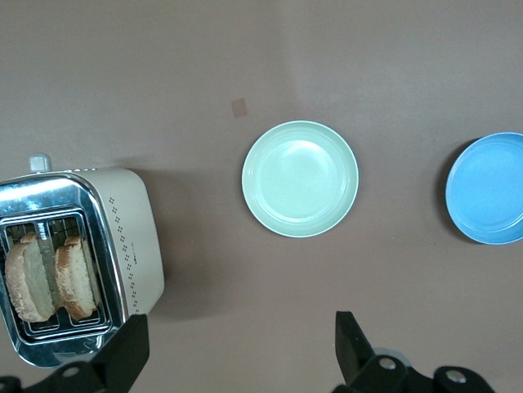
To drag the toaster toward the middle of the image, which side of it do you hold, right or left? Right
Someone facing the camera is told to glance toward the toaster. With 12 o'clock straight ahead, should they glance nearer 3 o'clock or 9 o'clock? 3 o'clock
